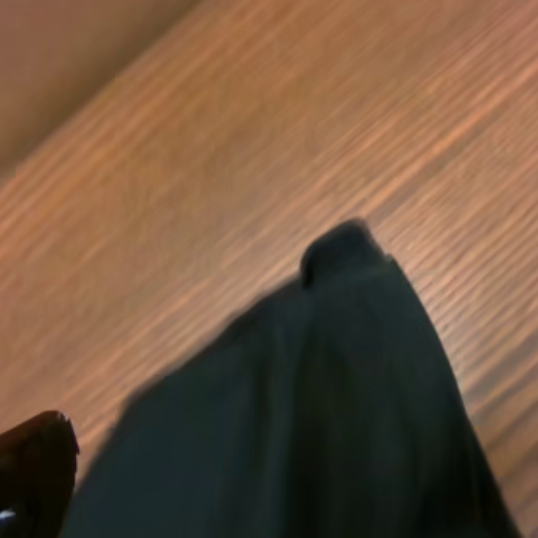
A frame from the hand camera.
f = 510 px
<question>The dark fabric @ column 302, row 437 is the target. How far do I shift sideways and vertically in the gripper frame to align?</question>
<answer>left: 0.1 inches; down: 3.6 inches</answer>
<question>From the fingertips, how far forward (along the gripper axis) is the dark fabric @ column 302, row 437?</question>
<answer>3.8 inches</answer>
